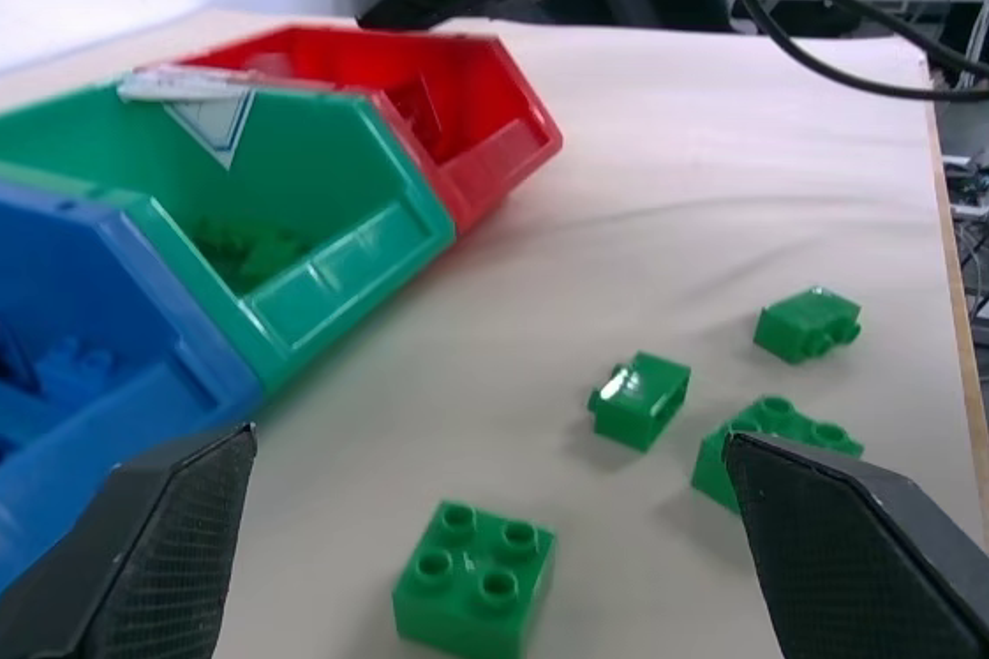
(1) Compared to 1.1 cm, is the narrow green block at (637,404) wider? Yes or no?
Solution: yes
